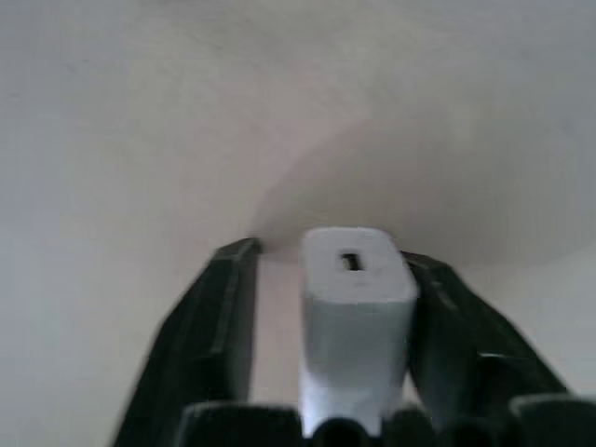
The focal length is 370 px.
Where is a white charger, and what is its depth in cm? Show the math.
Pixel: (358, 299)
Edges: (302, 330), (409, 331)
Size in pixels = sqrt((409 - 302)^2 + (331 - 330)^2) = 107 px
True size: about 2.3 cm
Distance from the camera = focal length * true size / size in pixels = 370 * 2.3 / 107 = 8.0 cm
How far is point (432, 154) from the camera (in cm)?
9.8
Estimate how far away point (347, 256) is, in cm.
8.9
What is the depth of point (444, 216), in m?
0.104
